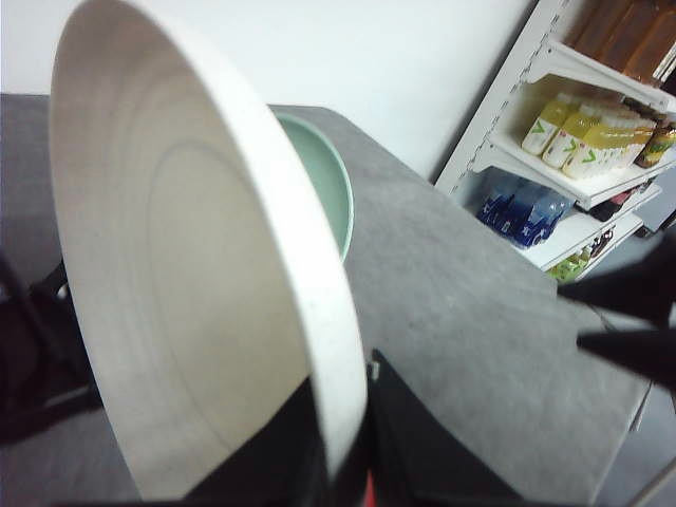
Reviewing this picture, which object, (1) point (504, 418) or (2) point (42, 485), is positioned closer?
(2) point (42, 485)

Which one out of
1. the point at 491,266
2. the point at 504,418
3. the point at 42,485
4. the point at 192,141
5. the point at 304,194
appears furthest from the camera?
the point at 491,266

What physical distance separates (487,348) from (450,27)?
0.809 m

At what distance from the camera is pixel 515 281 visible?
2.546 ft

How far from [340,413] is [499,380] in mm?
517

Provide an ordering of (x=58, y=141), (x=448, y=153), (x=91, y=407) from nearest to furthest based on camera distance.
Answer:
(x=58, y=141) < (x=91, y=407) < (x=448, y=153)

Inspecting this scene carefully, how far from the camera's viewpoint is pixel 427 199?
2.943ft

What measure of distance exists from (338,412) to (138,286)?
0.169 metres

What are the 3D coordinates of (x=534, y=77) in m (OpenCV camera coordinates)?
(0.490, -0.470, 1.293)

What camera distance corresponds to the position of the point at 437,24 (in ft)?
3.514

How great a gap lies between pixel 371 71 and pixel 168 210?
0.933m

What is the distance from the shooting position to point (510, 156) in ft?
4.665

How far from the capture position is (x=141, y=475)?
21.1 centimetres

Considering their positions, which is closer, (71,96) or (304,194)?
(304,194)

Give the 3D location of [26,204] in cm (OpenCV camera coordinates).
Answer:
(-32.0, -4.8, 47.5)

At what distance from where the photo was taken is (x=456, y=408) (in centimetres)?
49.9

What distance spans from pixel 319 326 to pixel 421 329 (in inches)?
20.00

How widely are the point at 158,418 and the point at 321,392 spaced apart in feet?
0.537

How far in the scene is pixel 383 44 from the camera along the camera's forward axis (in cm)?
100.8

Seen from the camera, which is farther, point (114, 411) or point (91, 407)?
point (91, 407)

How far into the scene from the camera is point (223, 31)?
762 millimetres

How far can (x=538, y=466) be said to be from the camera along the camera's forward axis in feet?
1.576

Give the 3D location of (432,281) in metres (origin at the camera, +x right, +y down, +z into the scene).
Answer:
(0.114, 0.040, 0.675)
